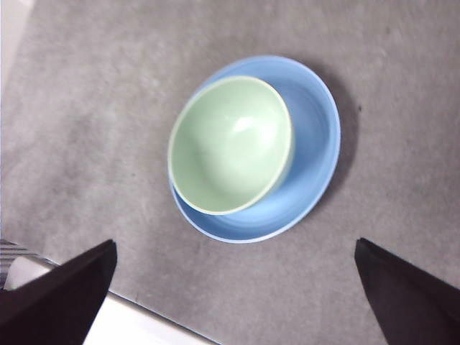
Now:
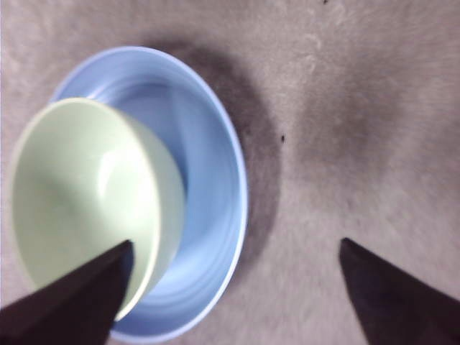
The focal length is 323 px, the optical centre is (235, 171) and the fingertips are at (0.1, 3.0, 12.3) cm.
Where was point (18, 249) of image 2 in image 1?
[173, 176]
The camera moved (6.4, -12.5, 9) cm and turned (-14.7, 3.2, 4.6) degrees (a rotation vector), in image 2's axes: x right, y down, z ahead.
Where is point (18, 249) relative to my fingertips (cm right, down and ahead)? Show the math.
Same point in image 1: (173, 176)
Lens distortion: small
With the camera's turn undone = (173, 176) rotated by (14.7, -3.2, -4.6) degrees = (149, 97)
Shift in y = 97 − 249 = -152 px
Pixels from centre = 97 − 171 = -74 px
Depth = (focal length × move down − pixels from centre × move ahead) ÷ shift = (323 × (-12.5) − (-74) × 9) ÷ (-152) = (-4037.5 − (-666)) ÷ (-152) = -3371.5 ÷ (-152) = 22.2 cm
Right of the camera = (x − centre x) × depth ÷ focal length = (18 − 235) × 22.2 ÷ 323 = -14.9 cm
Down from the camera = (y − centre y) × depth ÷ focal length = (249 − 171) × 22.2 ÷ 323 = 5.4 cm
From the fingertips = (right, down, depth) − fingertips = (-14.9, 5.4, 22.2) − (0.1, 3.0, 12.3) = (-15.0, 2.4, 9.9) cm
Between the fingers? no
